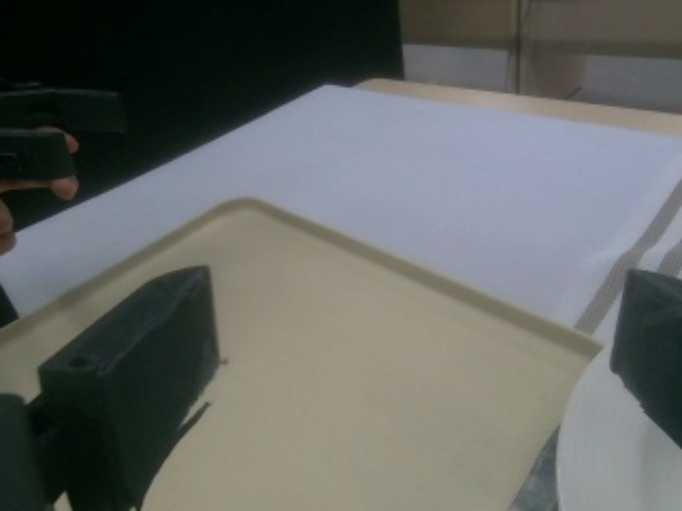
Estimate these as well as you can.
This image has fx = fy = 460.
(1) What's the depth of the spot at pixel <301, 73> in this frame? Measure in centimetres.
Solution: Around 121.5 centimetres.
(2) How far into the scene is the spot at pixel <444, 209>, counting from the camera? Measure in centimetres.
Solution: Around 39.3 centimetres.
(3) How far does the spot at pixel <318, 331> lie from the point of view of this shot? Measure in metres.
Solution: Around 0.307 metres.
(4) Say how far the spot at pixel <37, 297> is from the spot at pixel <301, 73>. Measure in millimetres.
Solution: Around 965 millimetres.
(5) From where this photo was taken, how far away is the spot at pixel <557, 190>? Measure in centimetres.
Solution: Around 37.8 centimetres.
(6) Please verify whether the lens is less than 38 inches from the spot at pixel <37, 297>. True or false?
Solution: True.
